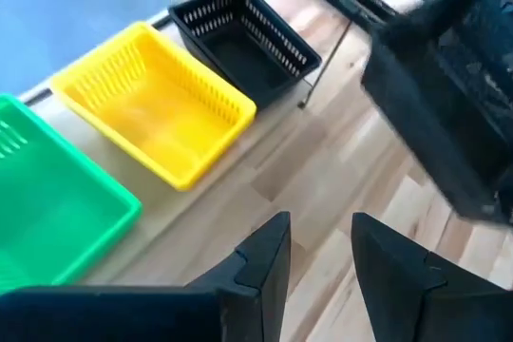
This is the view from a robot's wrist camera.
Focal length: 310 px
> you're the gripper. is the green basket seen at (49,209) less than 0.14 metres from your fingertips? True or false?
False.
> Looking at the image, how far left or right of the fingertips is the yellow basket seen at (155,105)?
17.7 centimetres left.
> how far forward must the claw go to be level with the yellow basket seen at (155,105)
26.3 centimetres.
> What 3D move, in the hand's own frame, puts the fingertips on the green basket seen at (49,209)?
25.3 centimetres left; 7.9 centimetres down; 16.9 centimetres forward.
